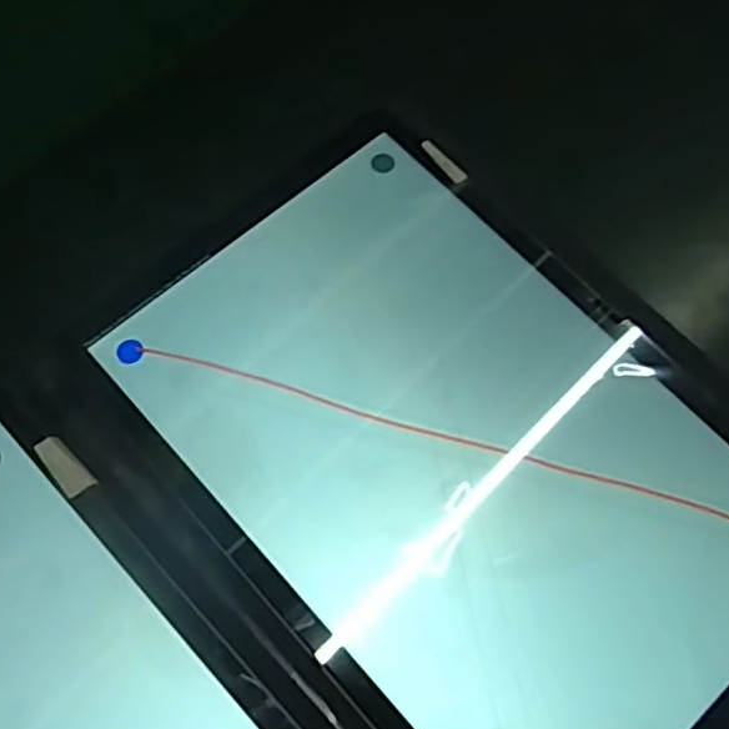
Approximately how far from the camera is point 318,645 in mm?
252

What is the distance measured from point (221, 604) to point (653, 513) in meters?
0.149

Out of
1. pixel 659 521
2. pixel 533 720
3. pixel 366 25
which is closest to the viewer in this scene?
pixel 533 720

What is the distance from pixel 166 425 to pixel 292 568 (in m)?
0.068

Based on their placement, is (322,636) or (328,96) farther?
(328,96)

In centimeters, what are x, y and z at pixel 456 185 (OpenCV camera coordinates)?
(3.7, -7.1, 32.4)

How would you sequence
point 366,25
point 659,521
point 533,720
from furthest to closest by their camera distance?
1. point 366,25
2. point 659,521
3. point 533,720

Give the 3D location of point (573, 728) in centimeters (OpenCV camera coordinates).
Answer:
(6.6, 11.5, 24.4)

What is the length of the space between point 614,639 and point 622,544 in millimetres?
32

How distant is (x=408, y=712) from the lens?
9.62 inches

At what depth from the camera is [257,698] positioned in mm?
245

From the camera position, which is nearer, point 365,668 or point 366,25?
point 365,668

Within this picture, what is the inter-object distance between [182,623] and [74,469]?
66 millimetres

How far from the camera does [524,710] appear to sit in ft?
0.806

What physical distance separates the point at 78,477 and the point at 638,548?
19.3 centimetres

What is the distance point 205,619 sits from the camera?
254 mm

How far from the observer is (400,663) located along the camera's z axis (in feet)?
0.822

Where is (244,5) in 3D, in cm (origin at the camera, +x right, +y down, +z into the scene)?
(-6.4, -19.0, 43.9)

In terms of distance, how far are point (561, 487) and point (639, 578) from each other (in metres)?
0.039

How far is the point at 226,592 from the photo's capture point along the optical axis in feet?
0.848

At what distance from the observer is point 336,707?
9.65 inches

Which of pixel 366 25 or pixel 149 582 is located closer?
pixel 149 582

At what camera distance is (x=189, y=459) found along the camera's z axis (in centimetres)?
27.6
